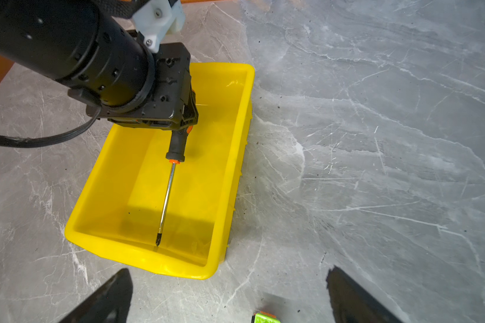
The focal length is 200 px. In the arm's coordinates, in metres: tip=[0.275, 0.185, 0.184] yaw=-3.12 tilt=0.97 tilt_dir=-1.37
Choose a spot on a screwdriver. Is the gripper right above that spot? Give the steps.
Screwdriver: pixel (175, 146)
Spot straight below the gripper: (268, 281)
Error right in the picture ≈ -0.087 m
Error up in the picture ≈ 0.130 m
Picture right, in the arm's axes = (cos(yaw), sin(yaw)) = (cos(-3.12), sin(-3.12)) = (-1.000, -0.022)
Picture up, in the arm's axes = (-sin(yaw), cos(yaw)) = (0.022, -1.000)
Move = error right × picture right + error up × picture up = -0.087 × (-1.000, -0.022) + 0.130 × (0.022, -1.000) = (0.090, -0.128) m
Goal = tip + move = (0.275, 0.185) + (0.090, -0.128) = (0.365, 0.057) m
Distance to move = √(0.090² + (-0.128)²) = 0.156 m
Lined up (within 0.02 m)? 0.156 ≥ 0.02, so no
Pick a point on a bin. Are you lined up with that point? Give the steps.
Bin: pixel (136, 257)
Spot straight below the gripper: (268, 281)
Error right in the picture ≈ -0.123 m
Error up in the picture ≈ 0.020 m
Picture right, in the arm's axes = (cos(yaw), sin(yaw)) = (cos(-3.12), sin(-3.12)) = (-1.000, -0.022)
Picture up, in the arm's axes = (-sin(yaw), cos(yaw)) = (0.022, -1.000)
Move = error right × picture right + error up × picture up = -0.123 × (-1.000, -0.022) + 0.020 × (0.022, -1.000) = (0.123, -0.017) m
Goal = tip + move = (0.275, 0.185) + (0.123, -0.017) = (0.398, 0.168) m
Distance to move = √(0.123² + (-0.017)²) = 0.124 m
Lined up (within 0.02 m)? 0.124 ≥ 0.02, so no
